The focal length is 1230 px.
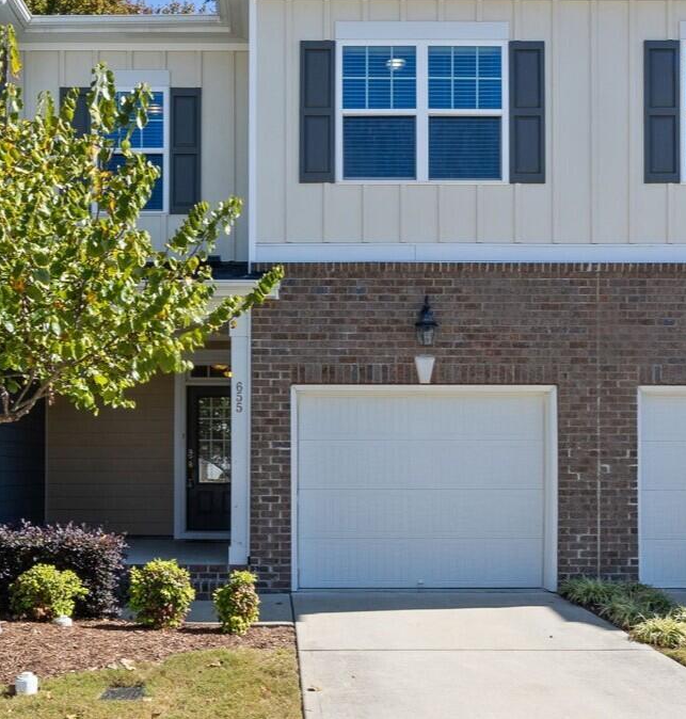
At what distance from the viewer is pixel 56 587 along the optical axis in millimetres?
10288

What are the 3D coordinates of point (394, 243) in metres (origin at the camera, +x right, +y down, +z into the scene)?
(0.51, -1.15, 12.18)

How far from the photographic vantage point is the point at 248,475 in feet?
39.7

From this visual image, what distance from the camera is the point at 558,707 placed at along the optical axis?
8.21 meters

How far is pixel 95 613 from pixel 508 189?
5641 mm

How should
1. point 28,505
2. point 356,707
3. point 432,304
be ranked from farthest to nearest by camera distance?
1. point 28,505
2. point 432,304
3. point 356,707

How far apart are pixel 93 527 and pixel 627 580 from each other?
667cm

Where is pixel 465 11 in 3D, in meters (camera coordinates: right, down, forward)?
(1.24, -3.51, 12.24)

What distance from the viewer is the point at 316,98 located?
477 inches

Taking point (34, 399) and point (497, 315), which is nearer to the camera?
point (34, 399)

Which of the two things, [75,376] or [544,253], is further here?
[544,253]

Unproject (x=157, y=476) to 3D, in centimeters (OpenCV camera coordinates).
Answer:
(-239, 149, 1581)

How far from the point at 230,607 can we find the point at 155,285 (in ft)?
9.31

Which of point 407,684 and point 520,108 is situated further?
point 520,108

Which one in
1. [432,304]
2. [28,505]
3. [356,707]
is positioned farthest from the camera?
[28,505]

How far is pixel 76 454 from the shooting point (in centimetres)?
1575

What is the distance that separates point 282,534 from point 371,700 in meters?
3.93

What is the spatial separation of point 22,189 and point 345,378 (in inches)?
181

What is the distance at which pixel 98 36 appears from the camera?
1328 centimetres

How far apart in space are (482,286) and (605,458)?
2092 millimetres

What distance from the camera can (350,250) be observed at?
39.9 feet

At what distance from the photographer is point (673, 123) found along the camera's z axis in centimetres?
1228

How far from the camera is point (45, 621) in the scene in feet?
33.6
